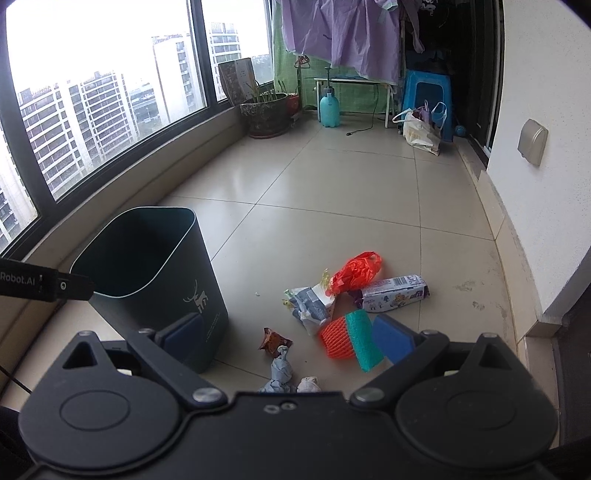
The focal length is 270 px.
Is the 10 cm finger gap too small to fit the orange plastic bag at <356, 273>?
Answer:
No.
I'm trying to figure out the layout here. Is the purple-white packet on the left or the right of the brown wrapper at <273, 341> in the photo?
Answer:
Right.
If the grey-white wrapper at <312, 304> marks the destination, how far should the purple-white packet at <395, 293> travel left/right, up/down and forward/back as the camera sees it? Give it in cm. No need to be exact.
Answer:
Left by 19 cm, down by 2 cm and back by 1 cm.
the spot where the brown wrapper at <273, 341> is: what camera-relative move (left/right, up/down, forward/back) gets the orange plastic bag at <356, 273> there? Give it in cm. No need to be exact.
Answer:
Left by 19 cm, down by 14 cm and back by 8 cm.
